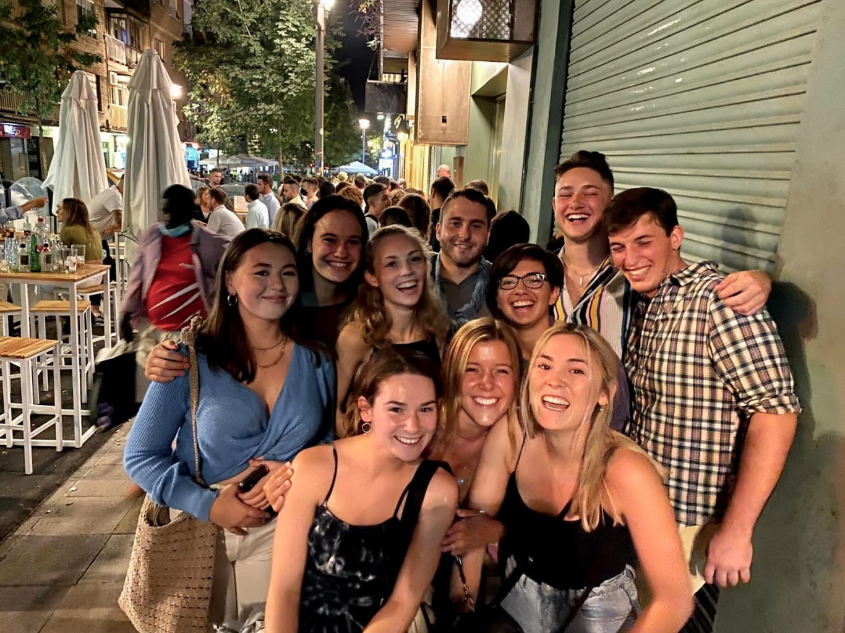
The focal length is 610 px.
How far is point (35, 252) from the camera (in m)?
5.43
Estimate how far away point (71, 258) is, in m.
5.48
